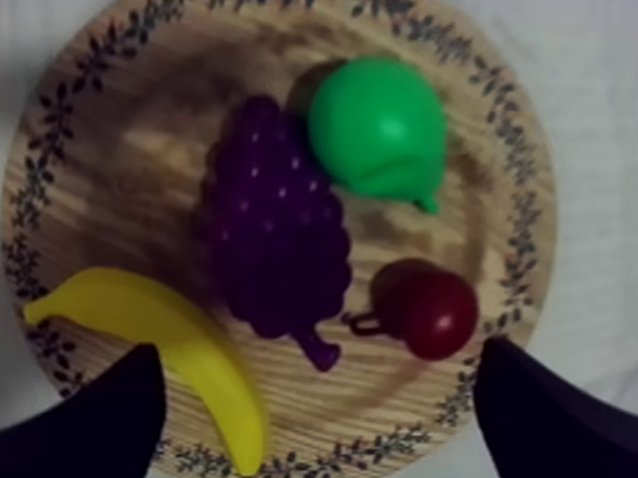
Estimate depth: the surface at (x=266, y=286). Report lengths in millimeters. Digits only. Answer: 241
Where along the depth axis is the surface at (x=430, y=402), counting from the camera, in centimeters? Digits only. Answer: 31.0
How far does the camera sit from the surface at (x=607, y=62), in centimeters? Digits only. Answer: 30.8
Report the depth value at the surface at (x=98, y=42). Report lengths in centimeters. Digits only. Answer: 24.5
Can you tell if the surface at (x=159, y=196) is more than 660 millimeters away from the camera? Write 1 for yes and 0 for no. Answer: 0
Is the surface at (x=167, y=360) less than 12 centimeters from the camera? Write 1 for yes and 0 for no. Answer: 0
